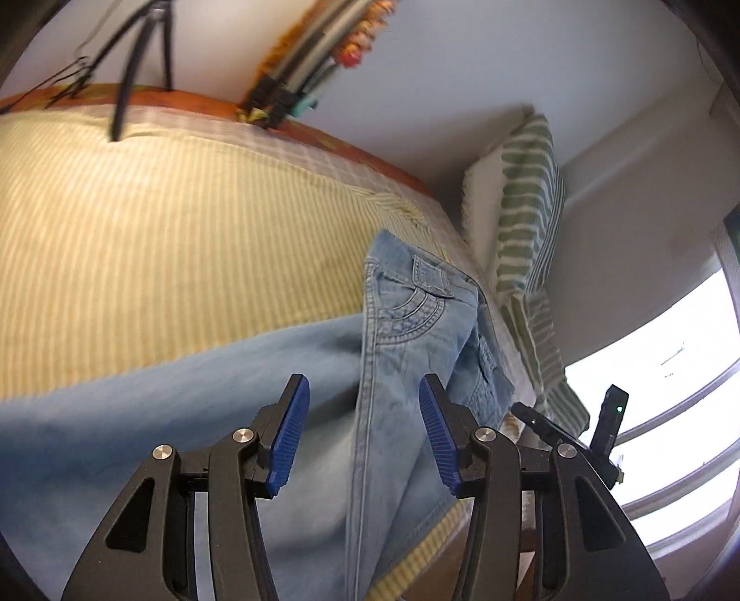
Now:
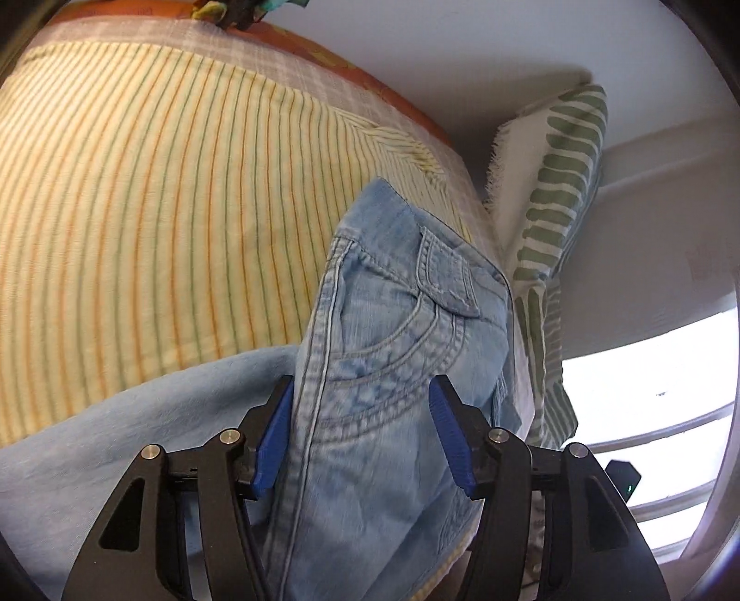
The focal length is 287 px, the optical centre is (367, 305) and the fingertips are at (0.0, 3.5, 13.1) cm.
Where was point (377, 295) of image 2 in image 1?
[393, 289]
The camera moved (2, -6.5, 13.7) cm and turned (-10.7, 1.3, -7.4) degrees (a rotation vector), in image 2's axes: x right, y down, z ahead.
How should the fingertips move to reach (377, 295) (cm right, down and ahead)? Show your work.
Same point in image 1: (393, 289)
Lens distortion: small
With the camera's turn undone = (393, 289) rotated by (10.7, -1.3, 7.4) degrees = (392, 237)
Shift in y = 237 − 295 = -58 px
Pixels from centre = 237 − 305 = -68 px
Depth = (focal length × move down − pixels from centre × move ahead) / shift = (287 × (-6.5) − (-68) × 13.7) / (-58) = (-1865.5 − (-931.6)) / (-58) = -933.9 / (-58) = 16.1 cm
Right of the camera = (x − centre x) × depth / focal length = (377 − 367) × 16.1 / 287 = 0.6 cm
Down from the camera = (y − centre y) × depth / focal length = (295 − 305) × 16.1 / 287 = -0.6 cm
Offset = (right, down, depth) − fingertips = (0.6, -0.6, 16.1) − (0.0, 3.5, 13.1) = (0.6, -4.1, 3.0) cm
Is that point where the fingertips would close? no
